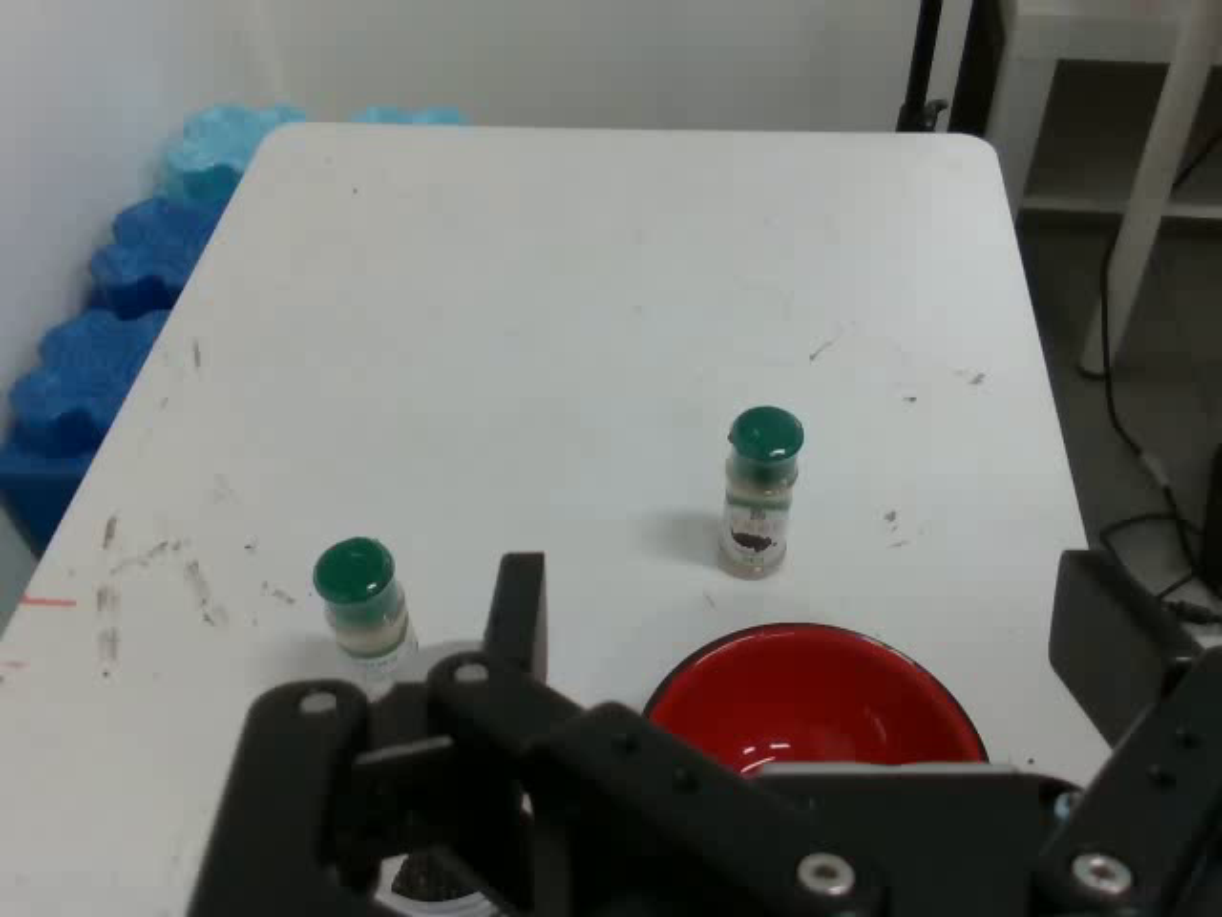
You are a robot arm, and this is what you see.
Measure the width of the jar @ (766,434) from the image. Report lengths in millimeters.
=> 34mm.
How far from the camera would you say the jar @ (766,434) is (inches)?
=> 22.5in.
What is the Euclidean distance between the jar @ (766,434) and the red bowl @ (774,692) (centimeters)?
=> 12.5cm.
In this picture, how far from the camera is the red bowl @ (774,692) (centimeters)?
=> 55.0cm.
